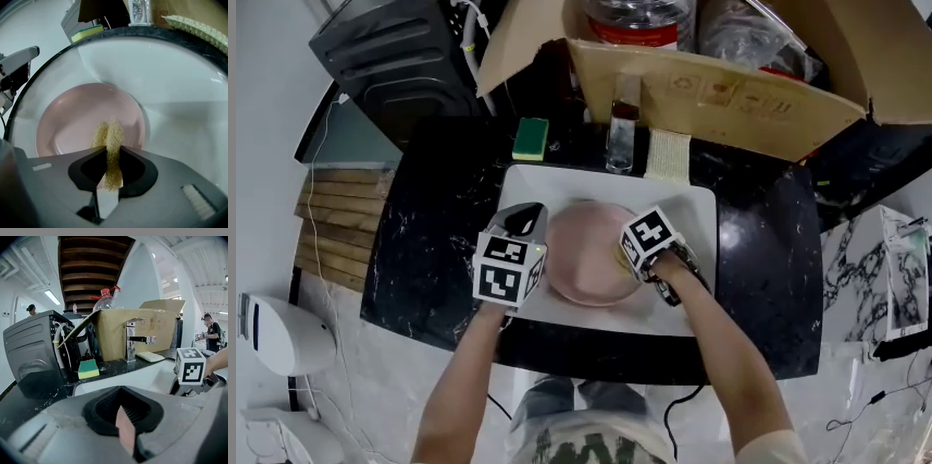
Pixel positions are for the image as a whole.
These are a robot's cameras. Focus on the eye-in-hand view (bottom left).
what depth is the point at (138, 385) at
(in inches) Around 10 inches.
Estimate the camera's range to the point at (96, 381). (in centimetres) Somewhere near 20 centimetres.
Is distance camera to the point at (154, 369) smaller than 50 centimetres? Yes
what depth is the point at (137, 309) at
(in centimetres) Somewhere near 27 centimetres.
